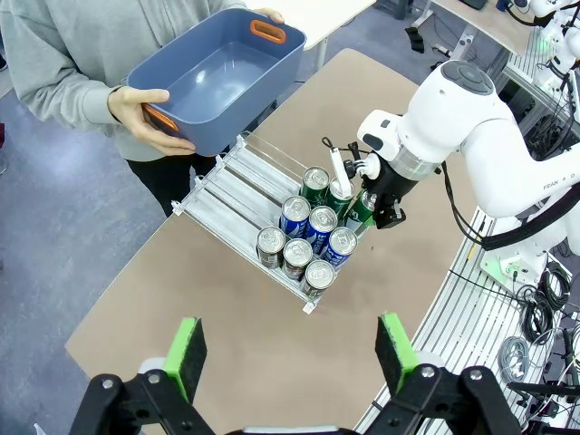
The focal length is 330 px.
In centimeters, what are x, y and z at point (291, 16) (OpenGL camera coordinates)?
(-0.1, 74.9, -104.7)

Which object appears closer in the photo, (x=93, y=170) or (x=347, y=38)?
(x=93, y=170)

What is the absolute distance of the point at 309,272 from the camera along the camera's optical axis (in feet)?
1.829

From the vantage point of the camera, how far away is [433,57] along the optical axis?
7.783ft

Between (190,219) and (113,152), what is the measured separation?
144.2cm

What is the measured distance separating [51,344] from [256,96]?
170.1 centimetres

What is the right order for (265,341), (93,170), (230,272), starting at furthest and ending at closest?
(93,170)
(230,272)
(265,341)

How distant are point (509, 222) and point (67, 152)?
7.842 ft

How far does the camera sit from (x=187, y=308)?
636 millimetres

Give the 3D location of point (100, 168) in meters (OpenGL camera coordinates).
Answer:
(-1.163, 0.313, -1.734)

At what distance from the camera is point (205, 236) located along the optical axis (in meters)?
0.698

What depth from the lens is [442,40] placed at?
2502mm

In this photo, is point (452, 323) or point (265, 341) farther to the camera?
point (452, 323)

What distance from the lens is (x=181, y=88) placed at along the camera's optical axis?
1.802ft

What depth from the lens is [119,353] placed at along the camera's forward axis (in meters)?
0.584

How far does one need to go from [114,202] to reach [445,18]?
343.9 centimetres

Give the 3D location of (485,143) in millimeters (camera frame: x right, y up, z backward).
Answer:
(243, 95, -352)

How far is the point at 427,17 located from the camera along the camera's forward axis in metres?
2.498

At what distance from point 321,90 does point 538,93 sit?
51.05 inches

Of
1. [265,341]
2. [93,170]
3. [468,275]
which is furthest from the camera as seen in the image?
[93,170]

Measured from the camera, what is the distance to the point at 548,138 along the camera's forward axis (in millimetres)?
1802

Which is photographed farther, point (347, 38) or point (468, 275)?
point (347, 38)

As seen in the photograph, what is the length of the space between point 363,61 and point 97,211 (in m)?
1.563
